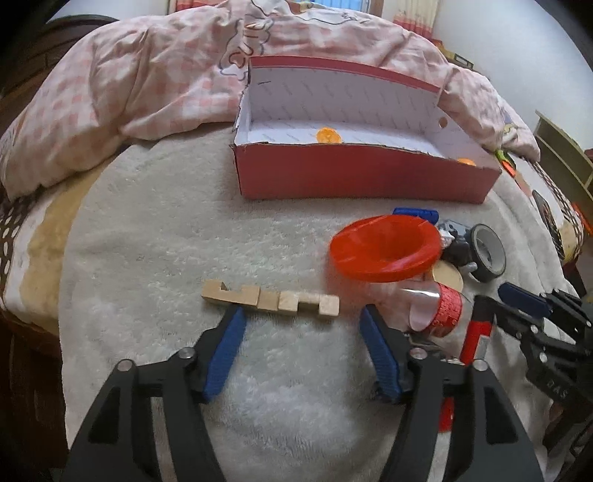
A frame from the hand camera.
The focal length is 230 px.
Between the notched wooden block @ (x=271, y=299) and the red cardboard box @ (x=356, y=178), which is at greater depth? The red cardboard box.
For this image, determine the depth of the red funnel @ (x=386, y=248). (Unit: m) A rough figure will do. 0.14 metres.
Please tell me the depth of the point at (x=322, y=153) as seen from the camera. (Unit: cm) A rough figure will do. 15 centimetres.
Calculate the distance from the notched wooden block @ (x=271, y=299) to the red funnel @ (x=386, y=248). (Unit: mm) 78 millimetres.
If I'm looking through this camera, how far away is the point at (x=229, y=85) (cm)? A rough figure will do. 23 centimetres.
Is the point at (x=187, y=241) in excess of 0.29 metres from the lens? No.
